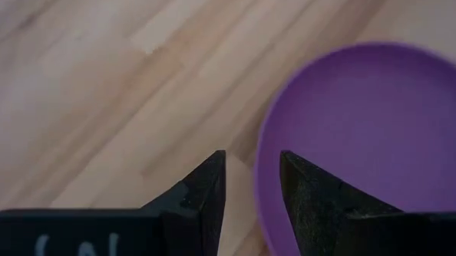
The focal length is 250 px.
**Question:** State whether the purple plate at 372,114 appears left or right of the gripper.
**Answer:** right

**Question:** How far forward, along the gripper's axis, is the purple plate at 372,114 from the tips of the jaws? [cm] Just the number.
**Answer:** 8.4

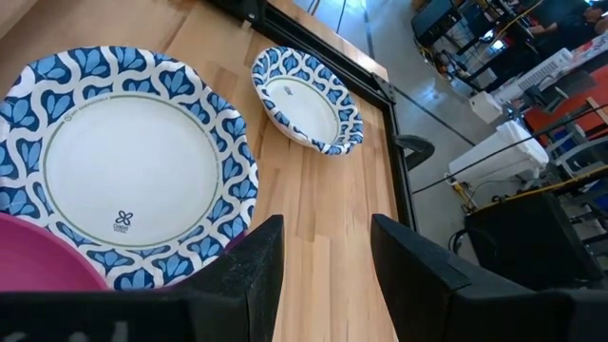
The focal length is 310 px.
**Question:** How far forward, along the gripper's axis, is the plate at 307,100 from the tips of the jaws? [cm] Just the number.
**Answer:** 39.5

